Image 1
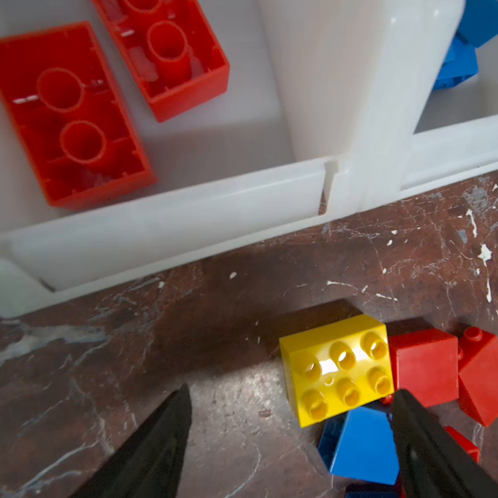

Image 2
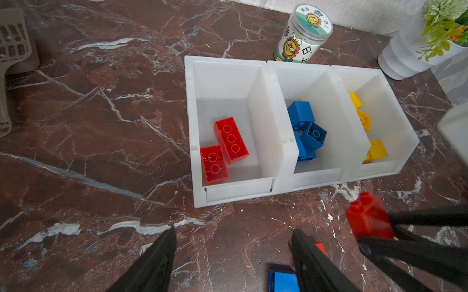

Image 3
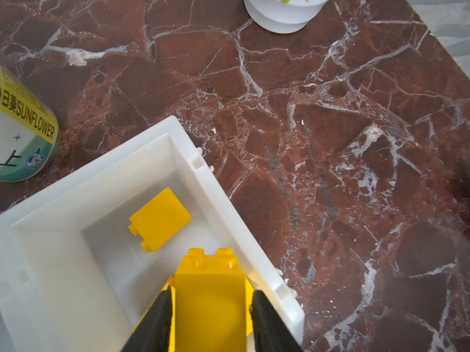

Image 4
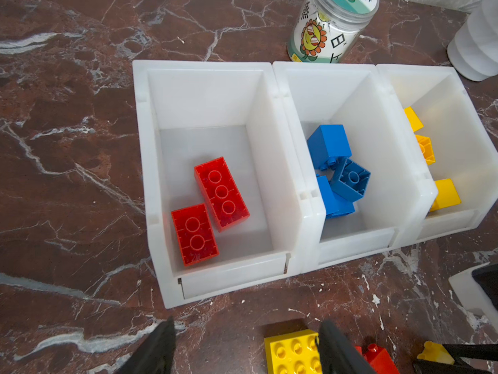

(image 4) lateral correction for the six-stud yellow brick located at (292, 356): right
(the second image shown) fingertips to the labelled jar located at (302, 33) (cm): 34.2
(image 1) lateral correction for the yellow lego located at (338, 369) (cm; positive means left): -2.3
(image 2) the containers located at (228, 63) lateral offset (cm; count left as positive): 0.4
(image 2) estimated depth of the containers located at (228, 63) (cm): 23.2
